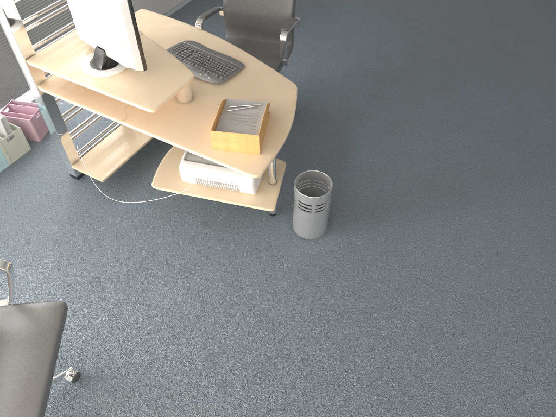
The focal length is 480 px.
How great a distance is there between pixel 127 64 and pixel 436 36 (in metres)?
3.10

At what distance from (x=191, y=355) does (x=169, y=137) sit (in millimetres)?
1072

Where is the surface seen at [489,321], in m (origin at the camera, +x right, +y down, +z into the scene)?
(1.10, 0.59, 2.50)

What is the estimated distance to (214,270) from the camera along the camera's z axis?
2701 mm

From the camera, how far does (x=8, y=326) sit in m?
1.88

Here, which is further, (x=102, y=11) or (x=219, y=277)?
(x=219, y=277)

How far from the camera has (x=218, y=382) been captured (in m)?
2.29

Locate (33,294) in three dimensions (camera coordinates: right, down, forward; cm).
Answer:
(-132, 46, 260)

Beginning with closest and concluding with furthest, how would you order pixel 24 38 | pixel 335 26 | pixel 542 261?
pixel 24 38 → pixel 542 261 → pixel 335 26

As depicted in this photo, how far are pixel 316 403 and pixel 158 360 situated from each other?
79cm

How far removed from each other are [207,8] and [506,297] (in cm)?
372

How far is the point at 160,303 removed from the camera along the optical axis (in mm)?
2563

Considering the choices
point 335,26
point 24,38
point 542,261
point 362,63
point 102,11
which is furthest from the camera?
point 335,26

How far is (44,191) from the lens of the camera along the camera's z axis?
3.09 meters

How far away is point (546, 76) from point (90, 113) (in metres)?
3.64

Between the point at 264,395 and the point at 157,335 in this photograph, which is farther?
the point at 157,335

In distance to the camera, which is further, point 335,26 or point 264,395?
point 335,26

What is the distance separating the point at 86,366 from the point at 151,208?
3.35 feet

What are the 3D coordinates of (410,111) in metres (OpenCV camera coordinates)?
(1.00, -0.73, 3.64)

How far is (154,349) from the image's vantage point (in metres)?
2.39

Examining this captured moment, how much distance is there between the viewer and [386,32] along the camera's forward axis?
4.40 m

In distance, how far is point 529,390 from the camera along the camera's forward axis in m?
2.27

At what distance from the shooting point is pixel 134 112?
2.45 meters
